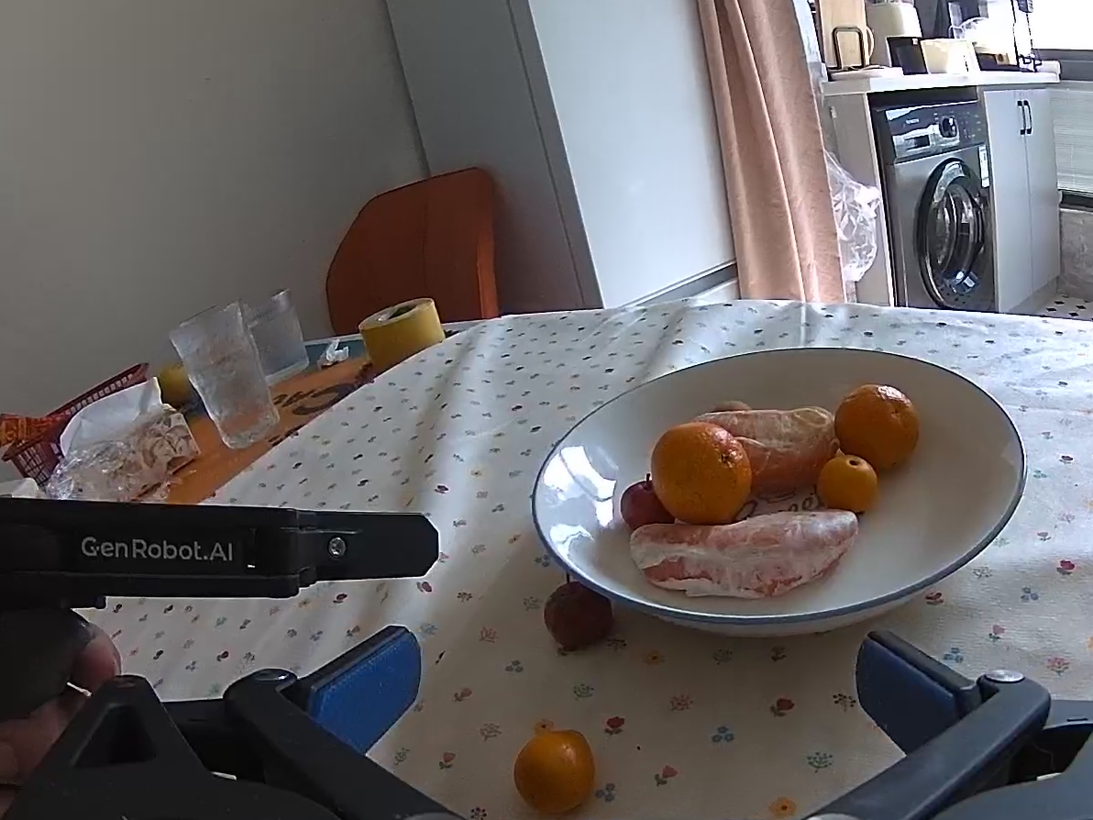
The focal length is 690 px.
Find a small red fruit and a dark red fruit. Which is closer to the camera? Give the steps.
Small red fruit: at (638, 504), depth ≈ 29.4 cm
Dark red fruit: at (576, 614), depth ≈ 25.2 cm
Depths: 25.2 < 29.4
Closer: dark red fruit
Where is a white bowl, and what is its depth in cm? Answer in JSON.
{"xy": [597, 525], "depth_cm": 29.5}
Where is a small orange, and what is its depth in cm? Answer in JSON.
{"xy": [553, 770], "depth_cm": 18.8}
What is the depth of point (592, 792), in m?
0.198
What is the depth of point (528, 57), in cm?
94.6
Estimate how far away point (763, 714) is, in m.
0.211
